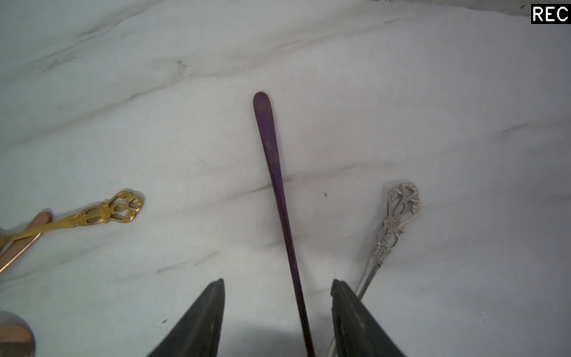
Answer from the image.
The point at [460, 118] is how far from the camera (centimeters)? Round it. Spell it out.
twelve centimetres

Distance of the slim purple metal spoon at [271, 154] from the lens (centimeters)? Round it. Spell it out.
thirteen centimetres

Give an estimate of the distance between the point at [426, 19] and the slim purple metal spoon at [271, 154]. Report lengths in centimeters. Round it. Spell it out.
thirteen centimetres

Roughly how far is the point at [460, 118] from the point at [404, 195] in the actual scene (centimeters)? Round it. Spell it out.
six centimetres

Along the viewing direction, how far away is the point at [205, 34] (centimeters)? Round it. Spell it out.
fourteen centimetres

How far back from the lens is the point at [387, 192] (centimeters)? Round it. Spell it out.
twelve centimetres

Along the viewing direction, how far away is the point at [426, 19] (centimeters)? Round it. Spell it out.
thirteen centimetres

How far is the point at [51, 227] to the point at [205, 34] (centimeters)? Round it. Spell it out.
seventeen centimetres

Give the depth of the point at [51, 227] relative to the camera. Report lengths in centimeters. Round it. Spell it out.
fourteen centimetres

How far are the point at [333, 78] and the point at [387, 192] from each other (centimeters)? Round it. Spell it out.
eight centimetres

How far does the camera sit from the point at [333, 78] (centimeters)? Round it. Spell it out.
thirteen centimetres

